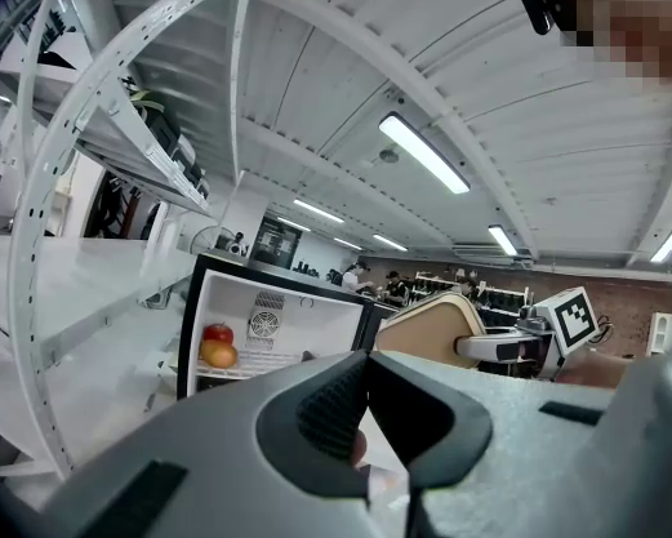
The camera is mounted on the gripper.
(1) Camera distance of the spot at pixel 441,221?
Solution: 345 cm.
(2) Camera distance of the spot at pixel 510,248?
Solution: 248 cm.
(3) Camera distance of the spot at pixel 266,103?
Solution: 184 cm.
